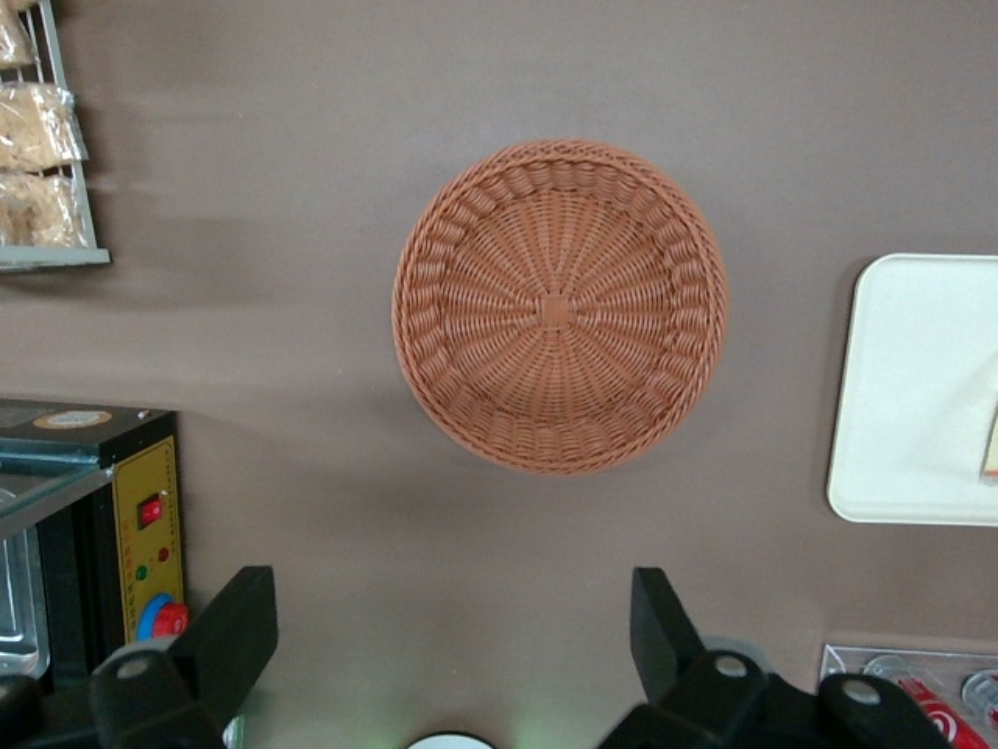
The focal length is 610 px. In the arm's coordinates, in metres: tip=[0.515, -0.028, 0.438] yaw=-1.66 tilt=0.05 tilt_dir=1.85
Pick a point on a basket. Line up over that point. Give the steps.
Basket: pixel (559, 315)
Spot straight below the gripper: (510, 355)
Error right in the picture ≈ 0.046 m
Error up in the picture ≈ 0.037 m
Picture right, in the arm's axes = (cos(yaw), sin(yaw)) = (cos(-1.66), sin(-1.66)) = (-0.089, -0.996)
Picture up, in the arm's axes = (-sin(yaw), cos(yaw)) = (0.996, -0.089)
Move = error right × picture right + error up × picture up = 0.046 × (-0.089, -0.996) + 0.037 × (0.996, -0.089) = (0.033, -0.049) m
New position = tip + move = (0.515, -0.028) + (0.033, -0.049) = (0.548, -0.077) m
Distance to move = √(0.033² + (-0.049)²) = 0.059 m
Lined up to begin with (within 0.02 m)? 0.059 ≥ 0.02, so no
